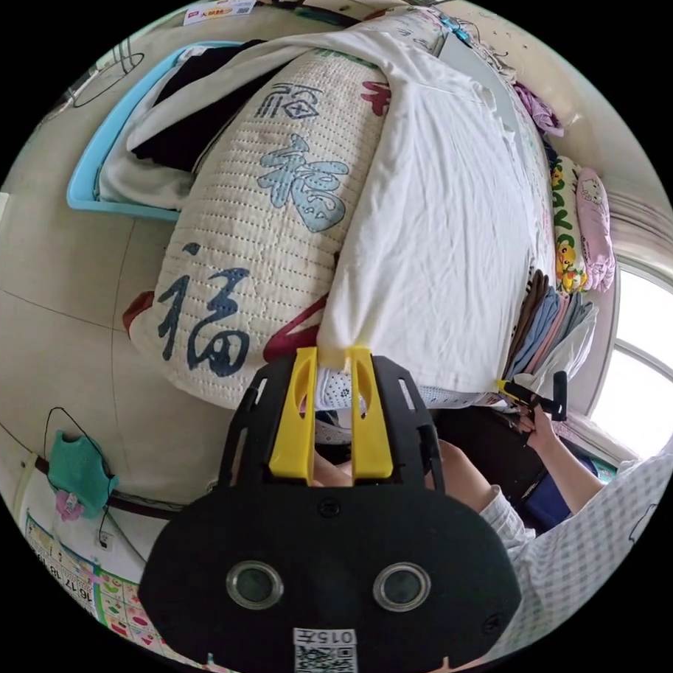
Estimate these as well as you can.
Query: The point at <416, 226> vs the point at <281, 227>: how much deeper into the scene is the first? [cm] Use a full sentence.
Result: From the viewpoint, the point at <416, 226> is farther than the point at <281, 227> by approximately 4.0 centimetres.
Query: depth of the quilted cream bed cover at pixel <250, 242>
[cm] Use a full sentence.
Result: The camera sees the quilted cream bed cover at pixel <250, 242> at a depth of 16.2 centimetres.
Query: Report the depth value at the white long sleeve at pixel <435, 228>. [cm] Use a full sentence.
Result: The camera is separated from the white long sleeve at pixel <435, 228> by 21.9 centimetres.
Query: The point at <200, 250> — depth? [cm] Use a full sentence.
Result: The distance between the camera and the point at <200, 250> comes out to 15.3 centimetres.
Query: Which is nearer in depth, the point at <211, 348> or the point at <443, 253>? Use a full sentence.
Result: Between the point at <211, 348> and the point at <443, 253>, the lens is nearest to the point at <211, 348>.
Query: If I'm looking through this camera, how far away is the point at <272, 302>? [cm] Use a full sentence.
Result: The point at <272, 302> sits 17.9 centimetres from the camera.
